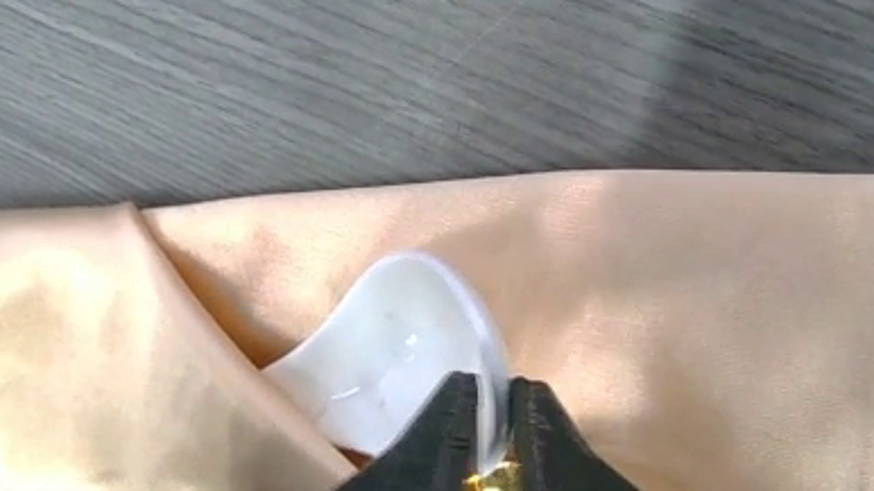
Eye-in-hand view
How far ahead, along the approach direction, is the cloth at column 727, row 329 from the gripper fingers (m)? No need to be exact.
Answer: Along where the gripper points, the separation between its tips and the cloth at column 727, row 329 is 0.01 m.
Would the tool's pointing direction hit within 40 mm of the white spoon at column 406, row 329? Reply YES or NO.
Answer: YES.
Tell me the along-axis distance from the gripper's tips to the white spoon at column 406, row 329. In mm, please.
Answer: The forward distance from the fingertips along the gripper's pointing direction to the white spoon at column 406, row 329 is 25 mm.
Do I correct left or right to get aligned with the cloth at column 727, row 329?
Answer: With the gripper as reference, the cloth at column 727, row 329 sits to the right.
